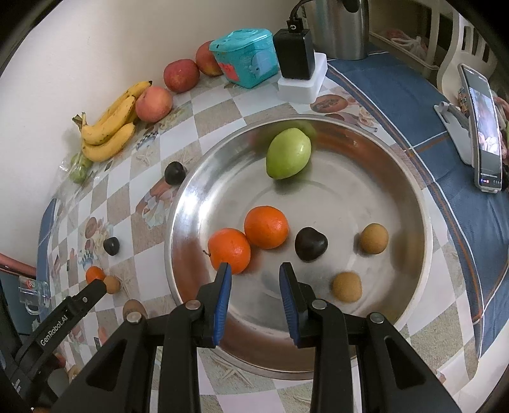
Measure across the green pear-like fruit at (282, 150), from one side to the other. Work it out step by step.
True size ≈ 3.8 cm
Opposite edges: (271, 141), (302, 168)
Size in the image = √((302 - 271)² + (168 - 141)²) = 41 px
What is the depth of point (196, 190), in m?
0.190
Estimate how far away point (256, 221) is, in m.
0.151
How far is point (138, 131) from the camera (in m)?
0.318
